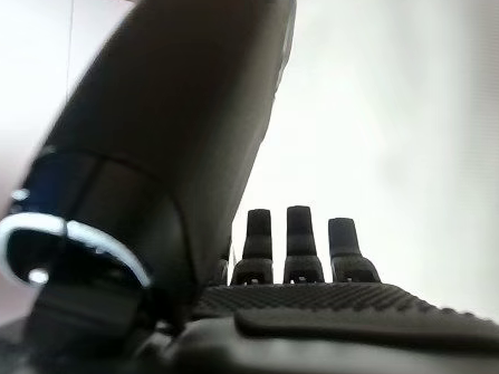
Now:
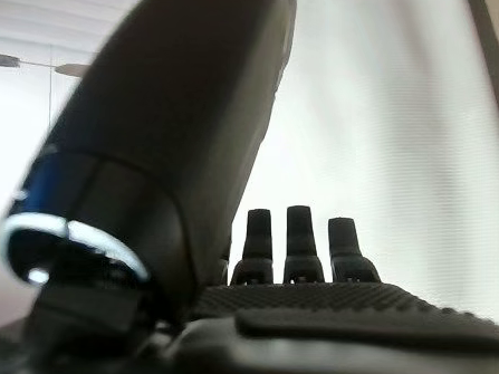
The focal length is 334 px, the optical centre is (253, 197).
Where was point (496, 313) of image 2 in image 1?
out of view
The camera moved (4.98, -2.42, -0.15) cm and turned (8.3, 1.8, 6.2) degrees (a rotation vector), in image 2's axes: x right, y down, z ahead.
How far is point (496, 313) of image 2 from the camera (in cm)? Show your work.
Match in image 1: out of view, so can't triangulate
Depth by eye ≈ 32.4 cm
